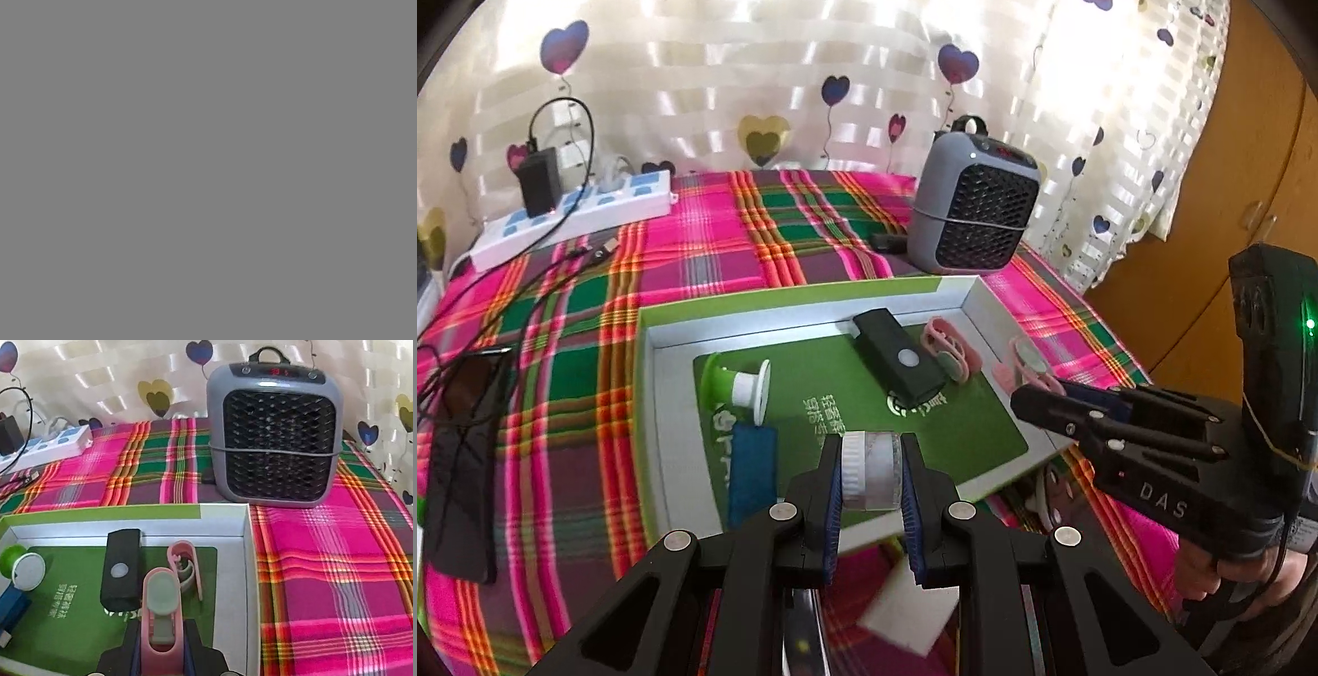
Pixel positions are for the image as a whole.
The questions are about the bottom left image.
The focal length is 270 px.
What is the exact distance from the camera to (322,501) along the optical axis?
0.805 feet

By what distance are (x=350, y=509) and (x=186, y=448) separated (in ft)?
0.74

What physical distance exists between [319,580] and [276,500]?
0.08 m

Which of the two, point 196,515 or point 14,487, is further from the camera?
point 14,487

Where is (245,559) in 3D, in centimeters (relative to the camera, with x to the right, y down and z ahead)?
(3.0, 3.9, 20.6)

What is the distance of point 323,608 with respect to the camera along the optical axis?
0.564 ft

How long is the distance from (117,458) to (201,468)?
0.13 meters

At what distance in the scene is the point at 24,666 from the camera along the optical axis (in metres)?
0.13

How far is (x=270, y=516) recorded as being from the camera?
0.821ft

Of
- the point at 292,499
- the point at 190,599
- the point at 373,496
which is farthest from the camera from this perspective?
the point at 373,496

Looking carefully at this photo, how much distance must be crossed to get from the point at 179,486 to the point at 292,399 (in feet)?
0.49

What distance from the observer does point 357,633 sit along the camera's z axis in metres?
0.15

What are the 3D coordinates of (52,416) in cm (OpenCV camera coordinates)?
(-28.7, -19.2, 44.6)

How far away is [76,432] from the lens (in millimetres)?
408

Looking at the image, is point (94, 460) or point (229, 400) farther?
point (94, 460)

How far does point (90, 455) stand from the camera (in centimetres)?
38.0

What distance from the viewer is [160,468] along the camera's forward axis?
1.082 ft
